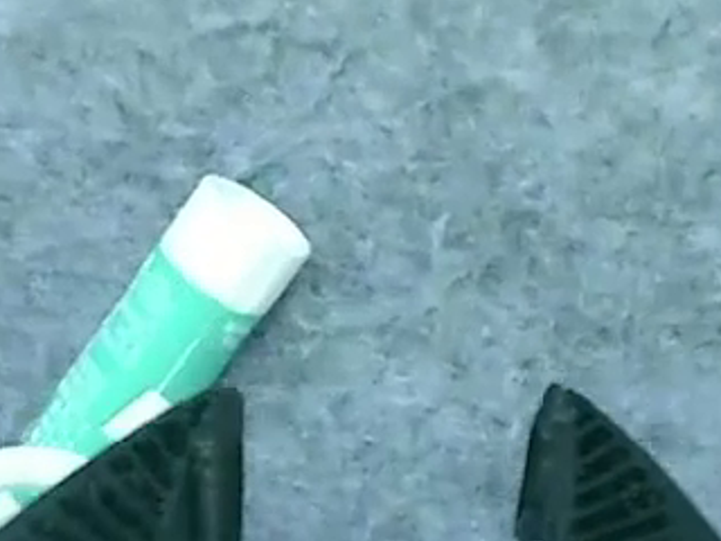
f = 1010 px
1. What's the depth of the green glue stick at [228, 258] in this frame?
5.8 inches
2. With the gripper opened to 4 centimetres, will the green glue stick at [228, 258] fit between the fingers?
yep
